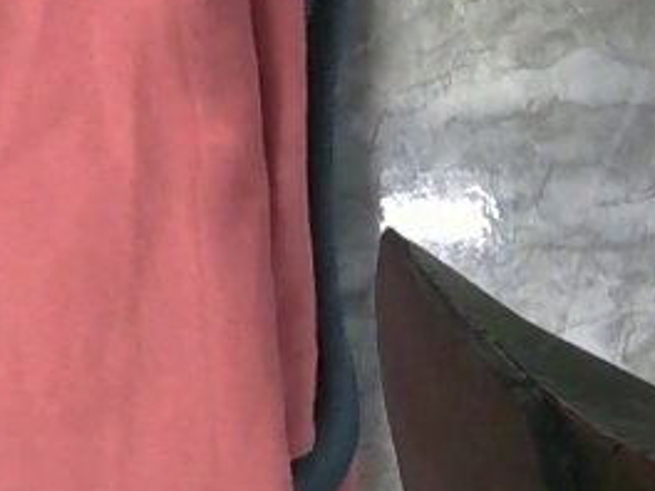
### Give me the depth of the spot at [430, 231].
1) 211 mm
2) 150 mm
1) 211 mm

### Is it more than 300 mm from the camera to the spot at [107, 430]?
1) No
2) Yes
1) No

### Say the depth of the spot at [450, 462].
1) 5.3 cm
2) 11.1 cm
2) 11.1 cm

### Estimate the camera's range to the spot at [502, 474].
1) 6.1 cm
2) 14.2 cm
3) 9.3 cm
3) 9.3 cm

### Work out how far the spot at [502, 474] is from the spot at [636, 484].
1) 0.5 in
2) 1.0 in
2) 1.0 in

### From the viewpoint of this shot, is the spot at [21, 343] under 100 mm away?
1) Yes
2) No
2) No

